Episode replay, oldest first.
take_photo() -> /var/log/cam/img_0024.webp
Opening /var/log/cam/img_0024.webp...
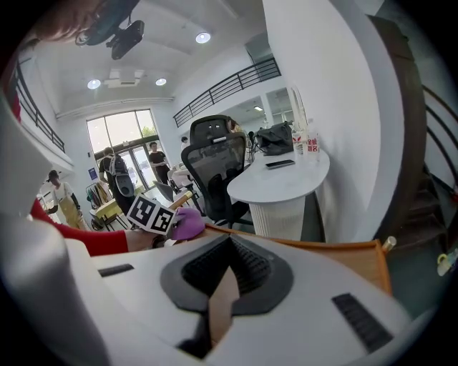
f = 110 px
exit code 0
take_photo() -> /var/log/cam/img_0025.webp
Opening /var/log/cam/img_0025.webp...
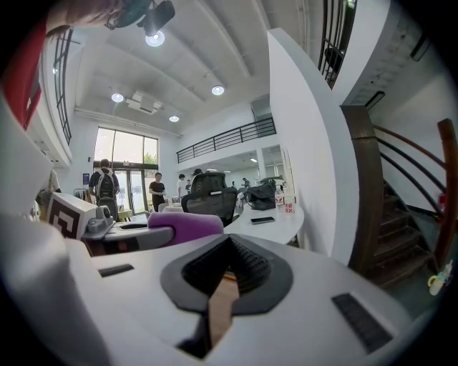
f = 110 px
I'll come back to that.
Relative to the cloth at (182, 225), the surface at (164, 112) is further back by 469.1 centimetres.
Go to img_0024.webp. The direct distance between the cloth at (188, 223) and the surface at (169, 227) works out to 13.3 centimetres.
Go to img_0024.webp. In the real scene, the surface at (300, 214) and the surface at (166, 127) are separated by 681.3 centimetres, point to point.
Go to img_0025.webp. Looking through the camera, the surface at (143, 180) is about 471.1 centimetres away.
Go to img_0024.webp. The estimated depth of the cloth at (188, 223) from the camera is 36.1 centimetres.
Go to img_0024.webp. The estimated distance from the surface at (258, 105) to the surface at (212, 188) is 464.9 centimetres.
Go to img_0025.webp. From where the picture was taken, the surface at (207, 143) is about 548.8 centimetres away.
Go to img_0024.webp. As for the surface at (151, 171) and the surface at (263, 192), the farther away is the surface at (151, 171).
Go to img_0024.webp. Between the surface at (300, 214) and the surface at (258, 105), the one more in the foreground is the surface at (300, 214).
